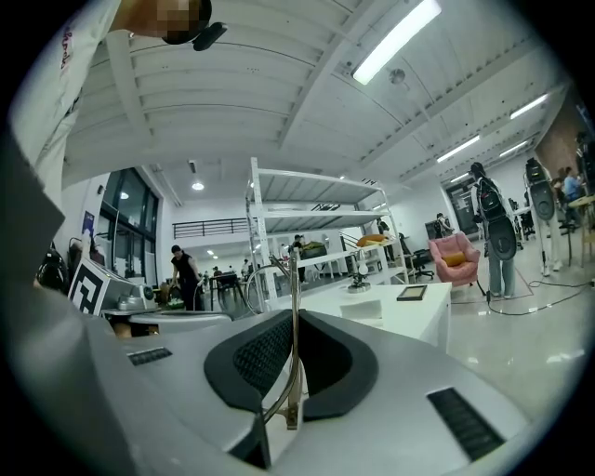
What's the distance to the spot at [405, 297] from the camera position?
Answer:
About 48 centimeters from the camera.
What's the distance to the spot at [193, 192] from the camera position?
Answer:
About 540 centimeters from the camera.
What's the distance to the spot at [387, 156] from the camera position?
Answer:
About 268 centimeters from the camera.
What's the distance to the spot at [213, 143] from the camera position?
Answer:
About 163 centimeters from the camera.
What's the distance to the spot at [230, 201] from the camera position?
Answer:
About 652 centimeters from the camera.
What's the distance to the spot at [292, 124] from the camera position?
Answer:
About 149 centimeters from the camera.
